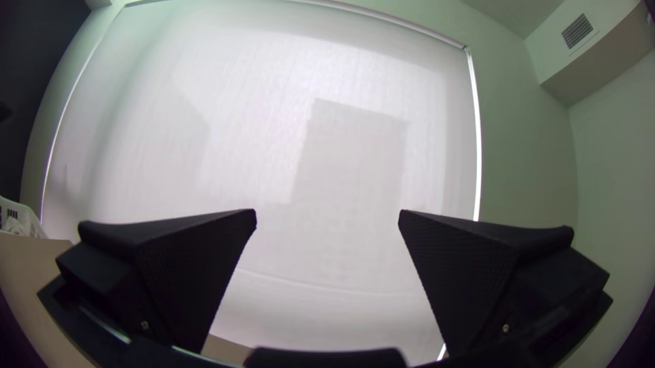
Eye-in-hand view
Depth check: which is nearer the camera, the point at (494, 180) or the point at (477, 45)? Tell me briefly. -> The point at (494, 180) is closest.
which is nearer, the point at (213, 262) or the point at (501, 93)
Tell me briefly. -> The point at (213, 262) is the nearer one.
If I drew a straight line from the point at (501, 93) to the point at (213, 262), how long would it be (metres)? Tell me briefly. -> Just about 1.111 m.
Compute the depth of the point at (417, 194) in camera coordinates. (Unit: metres) Tell me briefly. -> Somewhere near 0.662 m.
What distance is there between the point at (467, 210) and the point at (417, 194) (metres)? Tell me briefly. -> My estimate is 0.203 m.
Distance from the point at (238, 15) to the point at (477, 45) (metres)? Tell me briefly. -> It comes to 1.046 m.
Does the point at (467, 210) sit beyond the 0.96 m mark from the camera? Yes or no? -> no
What's the distance to the point at (238, 15) from the camera position (metres)? Tell me briefly. -> That's 0.757 m.
